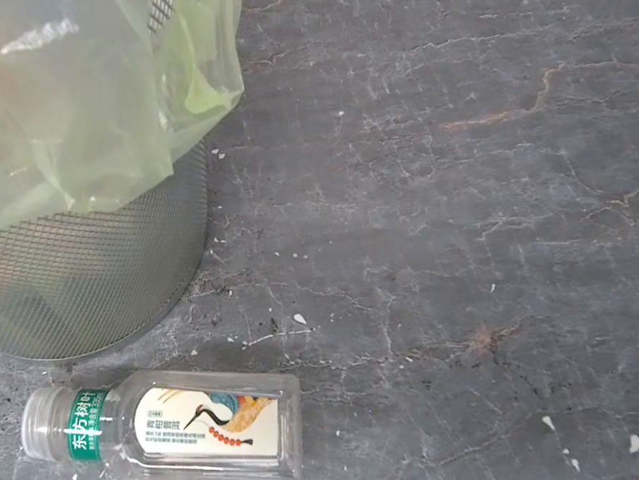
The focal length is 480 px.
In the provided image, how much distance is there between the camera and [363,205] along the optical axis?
392 millimetres

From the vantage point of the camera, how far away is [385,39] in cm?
47.7

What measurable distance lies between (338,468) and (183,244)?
16.3 centimetres

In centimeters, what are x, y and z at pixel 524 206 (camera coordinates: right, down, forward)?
(14.4, -2.1, 40.6)

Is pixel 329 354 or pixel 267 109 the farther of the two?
pixel 267 109

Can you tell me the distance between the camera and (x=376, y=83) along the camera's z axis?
17.77 inches

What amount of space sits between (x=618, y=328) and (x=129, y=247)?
32.2cm

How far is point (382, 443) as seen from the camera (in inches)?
12.26

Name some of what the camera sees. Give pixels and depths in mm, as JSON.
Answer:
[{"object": "beige bird label", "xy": [187, 430], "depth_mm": 241}]

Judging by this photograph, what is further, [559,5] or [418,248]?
[559,5]

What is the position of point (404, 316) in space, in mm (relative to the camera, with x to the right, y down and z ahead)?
(54, 51, 353)

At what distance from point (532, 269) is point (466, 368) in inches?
3.48

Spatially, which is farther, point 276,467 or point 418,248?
point 418,248

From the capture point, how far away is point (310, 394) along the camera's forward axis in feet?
1.045

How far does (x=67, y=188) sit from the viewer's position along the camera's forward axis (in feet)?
0.435

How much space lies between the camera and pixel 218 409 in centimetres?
24.8

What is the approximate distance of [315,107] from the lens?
433mm

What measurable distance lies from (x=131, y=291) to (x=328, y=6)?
0.346 metres
